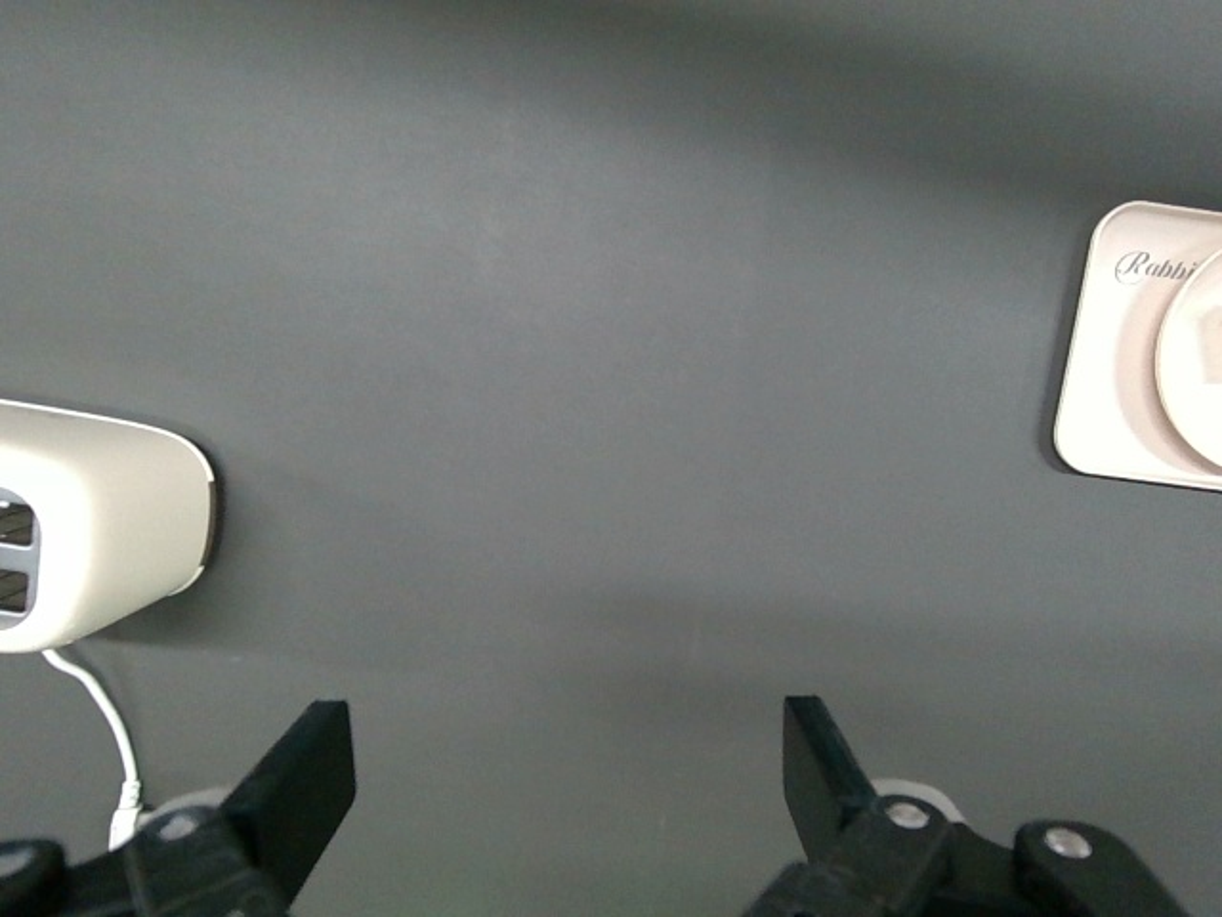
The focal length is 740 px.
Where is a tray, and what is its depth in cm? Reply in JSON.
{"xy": [1108, 383], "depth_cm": 61.0}
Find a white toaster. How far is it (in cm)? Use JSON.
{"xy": [96, 526], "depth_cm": 44.8}
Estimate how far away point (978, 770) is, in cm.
64.7
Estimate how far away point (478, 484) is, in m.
0.604
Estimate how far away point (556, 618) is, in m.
0.619
